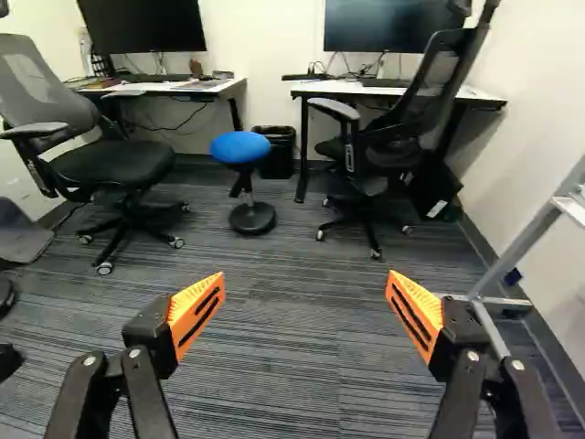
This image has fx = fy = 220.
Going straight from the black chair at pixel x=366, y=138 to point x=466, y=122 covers 1.16 m.
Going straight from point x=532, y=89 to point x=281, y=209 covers 1.55 m.
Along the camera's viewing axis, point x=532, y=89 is 1.05 m out.
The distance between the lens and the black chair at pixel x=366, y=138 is 0.94 m.
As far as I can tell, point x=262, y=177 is 2.04 m from the camera.
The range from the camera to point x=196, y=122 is 2.00 m.
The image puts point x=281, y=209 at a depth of 1.66 m.
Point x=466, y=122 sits 1.55 m from the camera.
